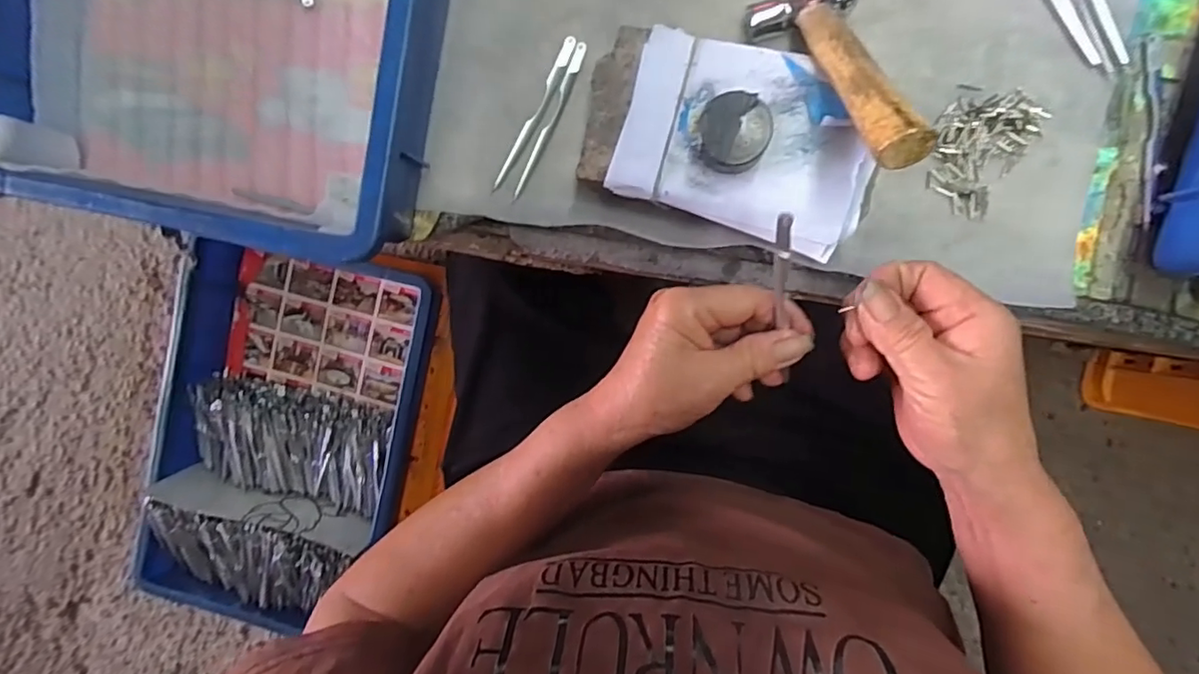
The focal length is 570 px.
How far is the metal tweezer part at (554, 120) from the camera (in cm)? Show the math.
Endpoints: (583, 42), (517, 199)
Actual size ≈ 10.9 cm
Apparent size = √((583 − 517)² + (199 − 42)²) = 170 px
Distance from the camera = focal length × actual size ÷ apparent size = 570 × 10.9 ÷ 170 = 36.5 cm
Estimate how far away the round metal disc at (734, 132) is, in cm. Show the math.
Endpoints: (734, 90), (734, 173)
Actual size ≈ 4.5 cm
Apparent size = 173 − 90 = 83 px
Distance from the camera = focal length × actual size ÷ apparent size = 570 × 4.5 ÷ 83 = 30.9 cm
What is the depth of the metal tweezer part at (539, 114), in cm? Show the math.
Endpoints: (574, 36), (498, 189)
Actual size ≈ 10.9 cm
Apparent size = √((574 − 498)² + (189 − 36)²) = 171 px
Distance from the camera = focal length × actual size ÷ apparent size = 570 × 10.9 ÷ 171 = 36.3 cm
